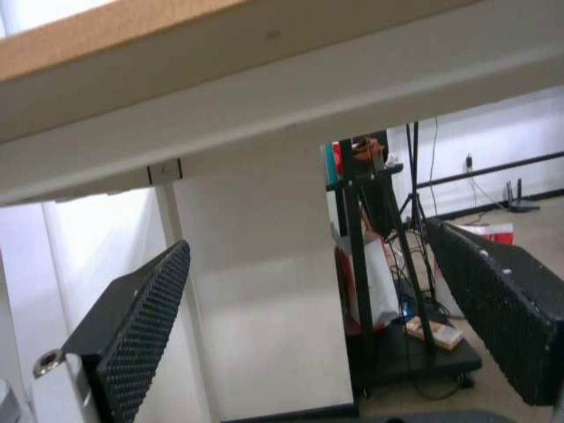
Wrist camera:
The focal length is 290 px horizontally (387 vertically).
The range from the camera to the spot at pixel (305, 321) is 0.912 meters.
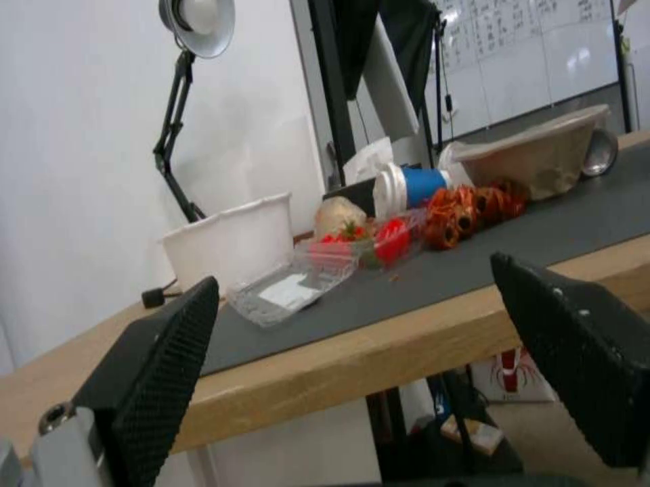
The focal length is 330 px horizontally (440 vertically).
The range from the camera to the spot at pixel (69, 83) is 0.853 meters.
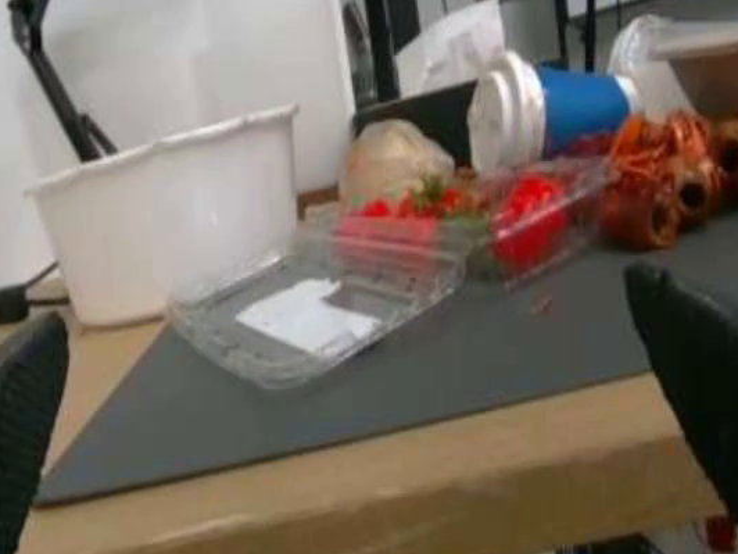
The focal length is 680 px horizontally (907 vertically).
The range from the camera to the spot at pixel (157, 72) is 0.836 meters.
